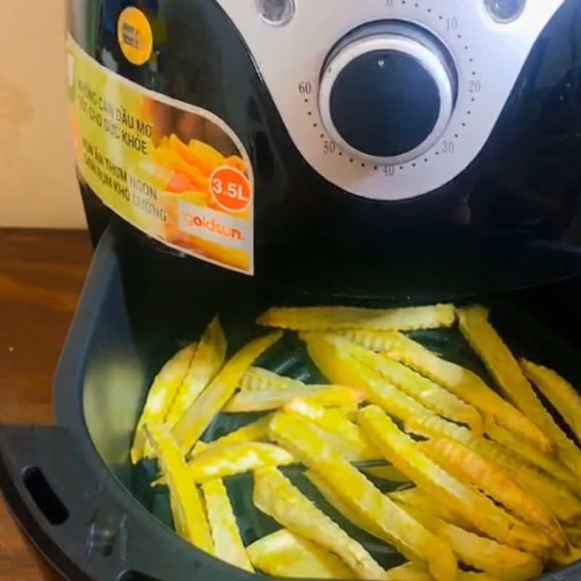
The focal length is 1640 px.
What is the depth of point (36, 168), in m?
0.851
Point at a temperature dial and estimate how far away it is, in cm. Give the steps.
Location: (388, 92)
Edge pixels: (355, 156), (422, 28)
Apparent size = √((422 − 355)² + (156 − 28)²) = 144 px
True size ≈ 4.7 cm
Distance = focal length × true size / apparent size = 1640 × 4.7 / 144 = 53.5 cm
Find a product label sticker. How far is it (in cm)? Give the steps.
Location: (163, 165)
Edge pixels: (67, 69), (252, 252)
Apparent size = √((252 − 67)² + (252 − 69)²) = 260 px
True size ≈ 9.3 cm
Distance = focal length × true size / apparent size = 1640 × 9.3 / 260 = 58.7 cm
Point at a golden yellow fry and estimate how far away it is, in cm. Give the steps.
Location: (452, 380)
Edge pixels: (348, 331), (550, 440)
Apparent size = √((550 − 348)² + (440 − 331)²) = 230 px
True size ≈ 9.3 cm
Distance = focal length × true size / apparent size = 1640 × 9.3 / 230 = 66.3 cm
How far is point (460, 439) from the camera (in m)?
0.626
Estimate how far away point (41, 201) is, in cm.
86.7
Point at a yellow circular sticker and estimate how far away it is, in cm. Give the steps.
Location: (135, 35)
Edge pixels: (129, 6), (140, 64)
Apparent size = √((140 − 129)² + (64 − 6)²) = 59 px
True size ≈ 2.0 cm
Distance = focal length × true size / apparent size = 1640 × 2.0 / 59 = 55.6 cm
